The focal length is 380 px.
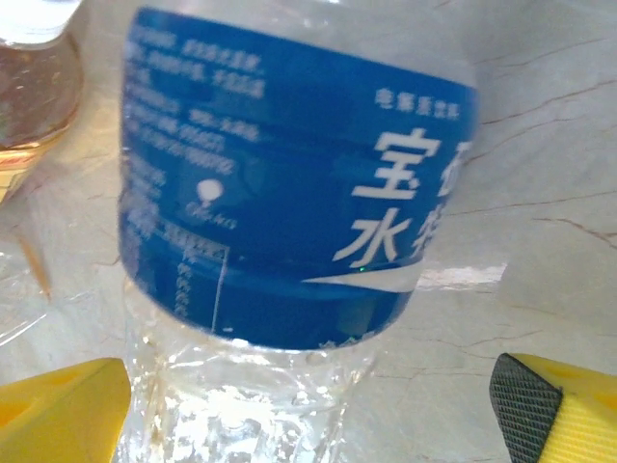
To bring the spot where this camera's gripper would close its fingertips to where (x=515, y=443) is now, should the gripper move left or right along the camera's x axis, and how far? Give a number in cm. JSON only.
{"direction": "right", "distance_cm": 4.6}

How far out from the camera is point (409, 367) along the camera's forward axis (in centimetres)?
12.8

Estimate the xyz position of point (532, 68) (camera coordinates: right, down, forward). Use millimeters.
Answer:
(48, -34, 78)

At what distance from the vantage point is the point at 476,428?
12.6 cm

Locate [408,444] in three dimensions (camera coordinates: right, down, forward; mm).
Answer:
(40, 81, 144)

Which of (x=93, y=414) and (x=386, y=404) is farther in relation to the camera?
(x=386, y=404)

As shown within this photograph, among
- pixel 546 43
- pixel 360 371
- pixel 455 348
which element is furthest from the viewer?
pixel 360 371

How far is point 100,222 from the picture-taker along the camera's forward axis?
172 millimetres

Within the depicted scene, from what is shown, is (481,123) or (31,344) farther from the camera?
(31,344)

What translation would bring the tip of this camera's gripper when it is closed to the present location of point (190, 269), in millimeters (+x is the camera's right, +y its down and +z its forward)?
(-22, -29, -26)

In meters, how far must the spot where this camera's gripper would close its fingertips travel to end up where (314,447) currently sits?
0.090

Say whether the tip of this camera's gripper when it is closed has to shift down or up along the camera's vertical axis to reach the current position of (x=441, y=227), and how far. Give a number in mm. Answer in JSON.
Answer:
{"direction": "up", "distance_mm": 37}

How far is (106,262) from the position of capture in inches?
7.27

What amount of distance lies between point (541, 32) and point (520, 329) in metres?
0.074

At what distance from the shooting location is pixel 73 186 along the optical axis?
16.9 centimetres

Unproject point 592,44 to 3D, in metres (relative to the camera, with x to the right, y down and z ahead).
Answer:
(0.056, -0.036, 0.073)

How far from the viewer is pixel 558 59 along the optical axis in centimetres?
7.6

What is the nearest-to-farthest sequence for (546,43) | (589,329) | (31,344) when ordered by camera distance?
(546,43), (589,329), (31,344)

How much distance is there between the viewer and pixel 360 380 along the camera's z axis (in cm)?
14.1

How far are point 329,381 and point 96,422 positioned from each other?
0.272 feet

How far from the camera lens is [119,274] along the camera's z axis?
184mm

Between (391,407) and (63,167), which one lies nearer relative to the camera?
(391,407)

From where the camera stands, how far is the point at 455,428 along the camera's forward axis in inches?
5.13

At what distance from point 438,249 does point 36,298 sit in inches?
9.92

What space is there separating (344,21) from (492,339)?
0.311 feet

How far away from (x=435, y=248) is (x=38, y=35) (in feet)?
0.369

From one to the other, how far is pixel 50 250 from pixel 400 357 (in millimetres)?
190
